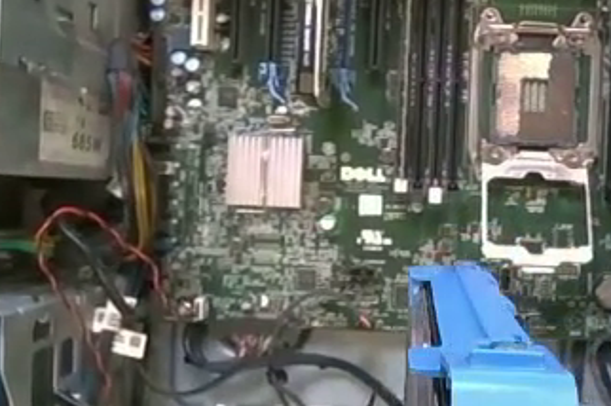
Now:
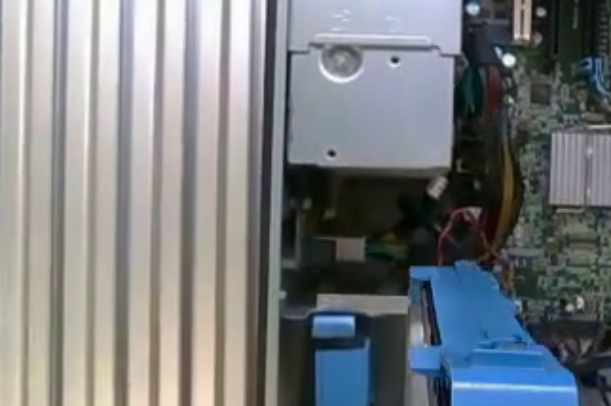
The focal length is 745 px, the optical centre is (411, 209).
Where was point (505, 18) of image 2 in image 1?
[189, 23]
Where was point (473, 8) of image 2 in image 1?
[157, 14]
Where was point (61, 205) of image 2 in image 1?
out of view
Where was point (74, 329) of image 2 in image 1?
out of view
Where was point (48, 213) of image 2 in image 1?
out of view
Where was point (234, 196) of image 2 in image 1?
out of view
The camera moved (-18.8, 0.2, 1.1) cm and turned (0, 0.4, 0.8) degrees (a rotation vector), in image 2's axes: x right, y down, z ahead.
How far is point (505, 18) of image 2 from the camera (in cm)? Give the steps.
Match in image 1: (189, 23)
Lens distortion: small
Corrected for the turn = (189, 23) rotated by (0, -0.4, -0.8) degrees = (181, 26)
Parallax in x = 181 - 505 = -324 px
Pixels from centre = 181 - 411 = -230 px
Depth = (focal length × move right - pixels from centre × move ahead) / parallax = (745 × (-18.8) - (-230) × 1.1) / (-324) = (-14006 - (-253)) / (-324) = -13753 / (-324) = 42.4 cm
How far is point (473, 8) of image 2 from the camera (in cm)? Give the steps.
Match in image 1: (157, 14)
Lens distortion: small
Corrected for the turn = (157, 14) rotated by (0, -0.4, -0.8) degrees = (148, 17)
Parallax in x = 148 - 473 = -325 px
Pixels from centre = 148 - 411 = -263 px
Depth = (focal length × move right - pixels from centre × move ahead) / parallax = (745 × (-18.8) - (-263) × 1.1) / (-325) = (-14006 - (-289.3)) / (-325) = -13716.7 / (-325) = 42.2 cm
